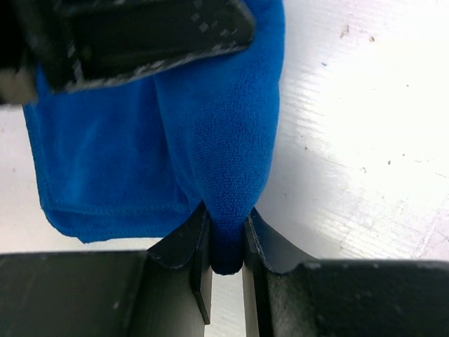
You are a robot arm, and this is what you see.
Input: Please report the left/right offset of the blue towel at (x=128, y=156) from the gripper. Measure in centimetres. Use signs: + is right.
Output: -6.3
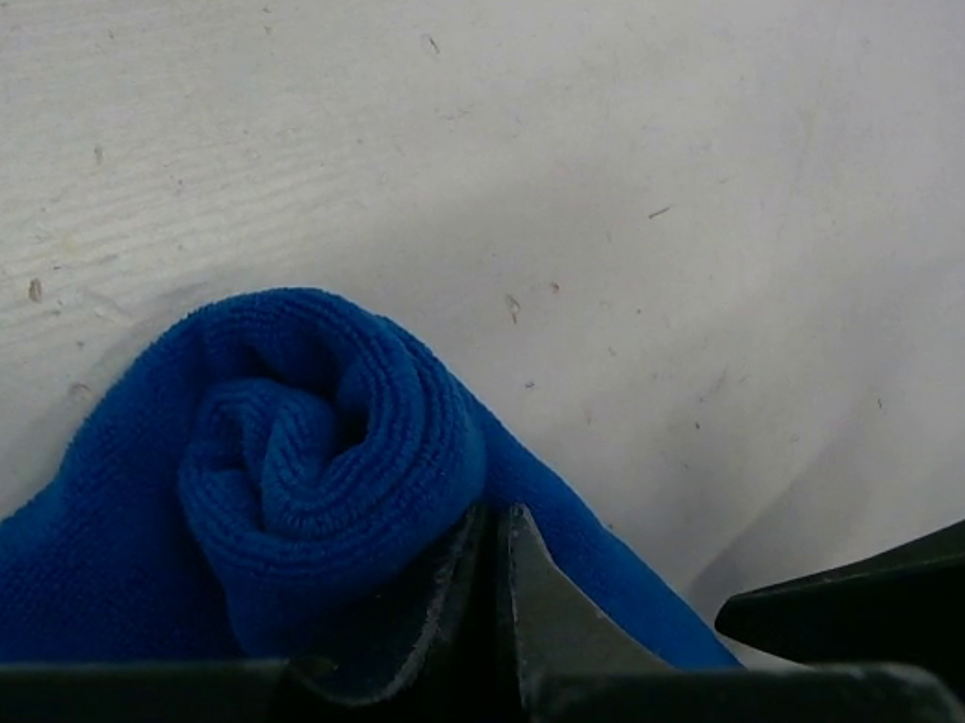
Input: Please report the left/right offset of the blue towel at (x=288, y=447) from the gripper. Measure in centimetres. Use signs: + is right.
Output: -3.2
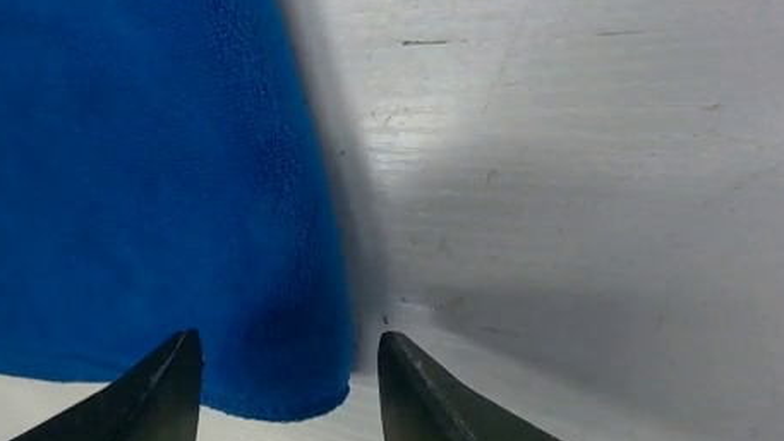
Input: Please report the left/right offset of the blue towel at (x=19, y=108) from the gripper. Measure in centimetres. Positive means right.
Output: -7.9
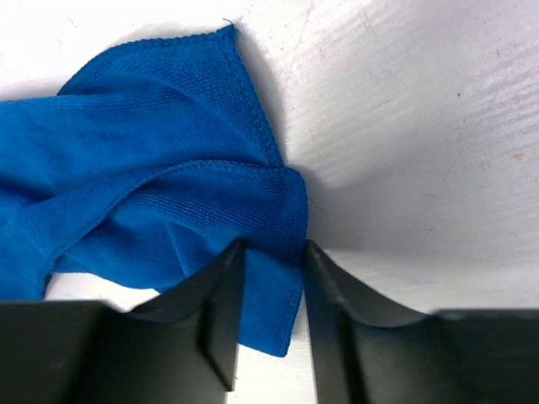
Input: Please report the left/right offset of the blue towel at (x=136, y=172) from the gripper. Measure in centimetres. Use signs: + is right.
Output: -6.8
